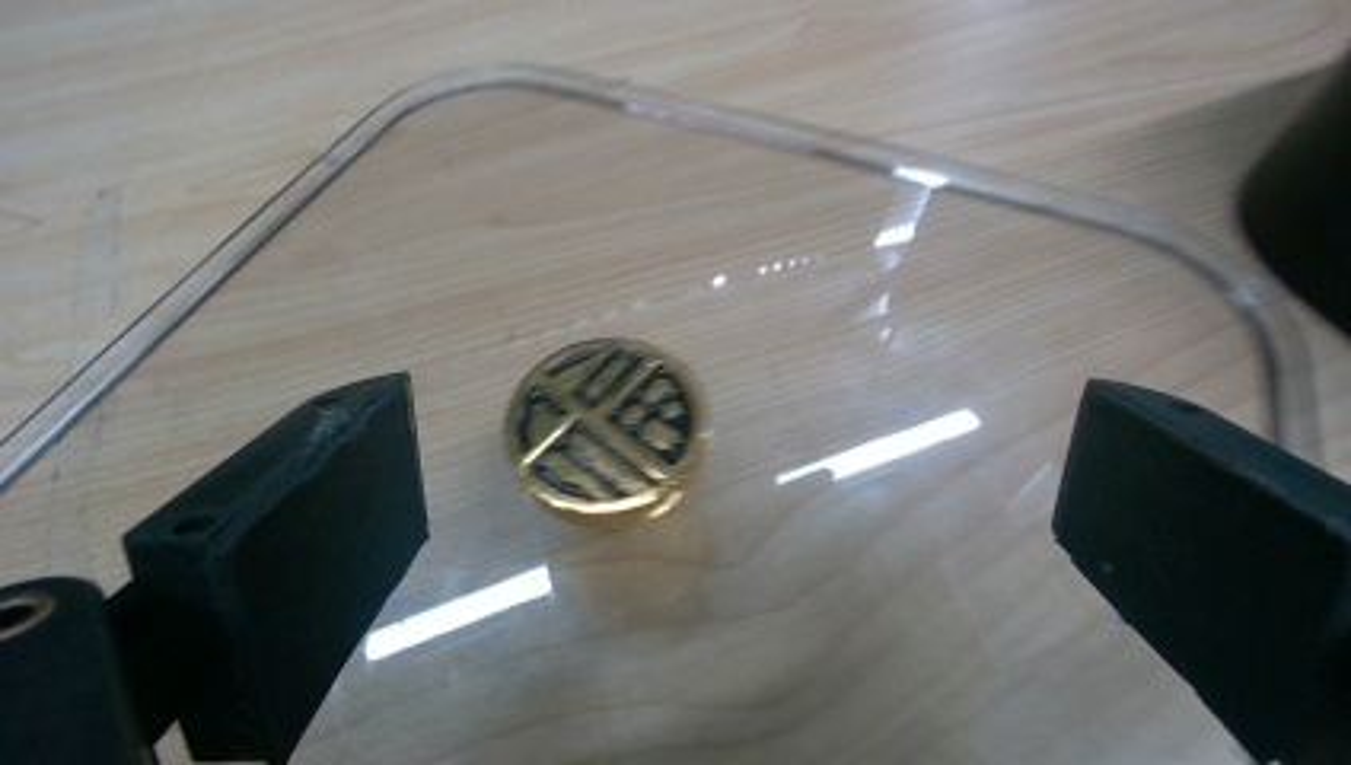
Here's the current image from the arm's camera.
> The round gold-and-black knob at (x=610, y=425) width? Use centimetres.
3.1 centimetres
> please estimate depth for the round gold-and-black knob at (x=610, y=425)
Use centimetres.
10.9 centimetres
